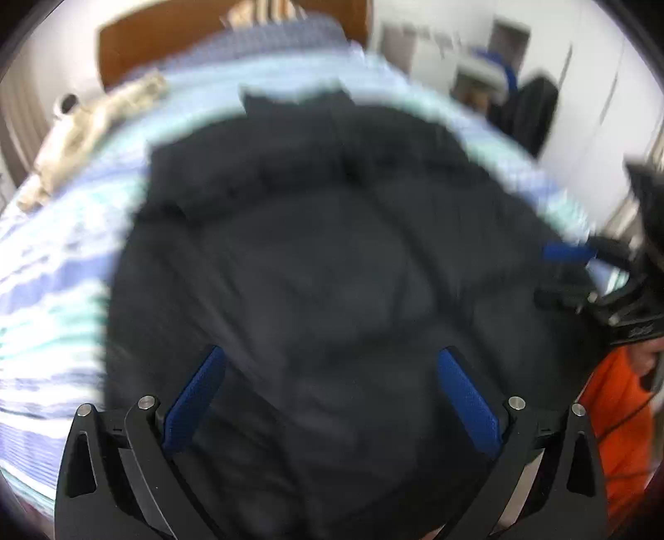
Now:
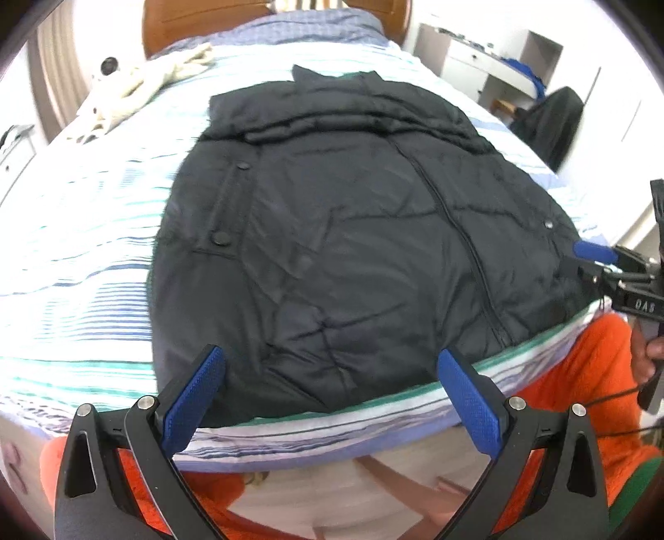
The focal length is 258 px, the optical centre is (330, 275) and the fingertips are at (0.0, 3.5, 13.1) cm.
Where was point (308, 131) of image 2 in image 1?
[260, 198]
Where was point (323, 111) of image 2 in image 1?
[278, 161]
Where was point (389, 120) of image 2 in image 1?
[361, 165]
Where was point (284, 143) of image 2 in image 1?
[229, 219]
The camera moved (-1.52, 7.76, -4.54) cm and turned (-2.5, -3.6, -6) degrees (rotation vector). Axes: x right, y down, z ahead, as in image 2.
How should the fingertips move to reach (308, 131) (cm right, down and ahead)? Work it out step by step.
In image 1: (260, 198)
Lens distortion: too large to triangulate
Depth ≈ 24.4 cm
Right of the camera ≈ -2.3 cm
Down from the camera ≈ -15.3 cm
From the fingertips = (right, down, depth) − fingertips = (-2.3, -15.3, 24.4) − (0.0, 3.5, 13.1) = (-2.3, -18.8, 11.3) cm
Between the fingers? no
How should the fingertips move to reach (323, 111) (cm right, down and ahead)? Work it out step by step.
In image 1: (278, 161)
Lens distortion: too large to triangulate
Depth ≈ 24.9 cm
Right of the camera ≈ -0.8 cm
Down from the camera ≈ -18.4 cm
From the fingertips = (right, down, depth) − fingertips = (-0.8, -18.4, 24.9) − (0.0, 3.5, 13.1) = (-0.8, -21.9, 11.8) cm
Between the fingers? no
